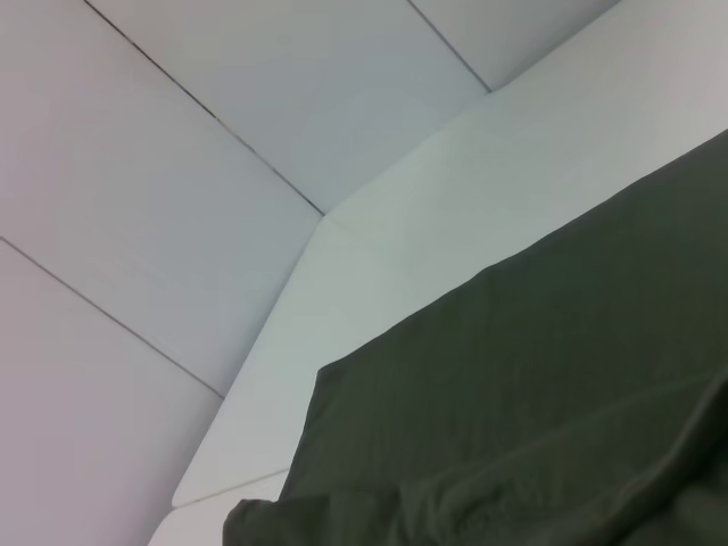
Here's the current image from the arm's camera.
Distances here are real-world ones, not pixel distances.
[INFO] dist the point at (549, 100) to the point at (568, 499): 21 inches
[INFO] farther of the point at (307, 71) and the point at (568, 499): The point at (307, 71)
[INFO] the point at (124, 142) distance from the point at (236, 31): 9 inches
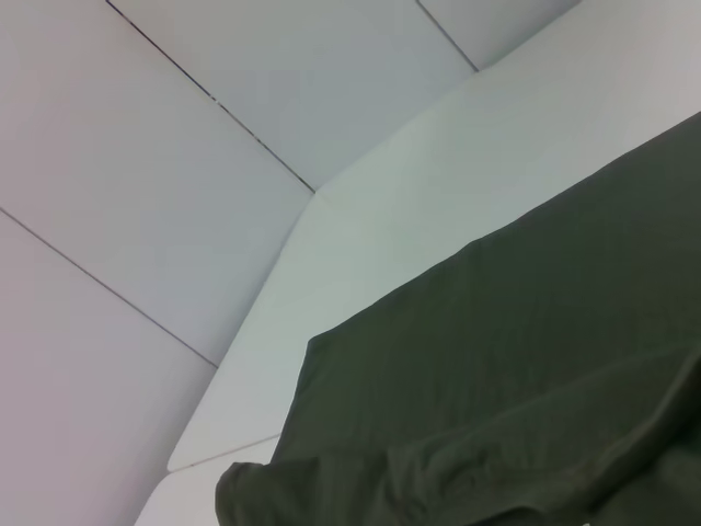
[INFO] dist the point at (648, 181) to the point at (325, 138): 28 inches
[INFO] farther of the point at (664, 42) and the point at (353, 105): The point at (353, 105)
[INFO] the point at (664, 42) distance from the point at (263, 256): 28 inches
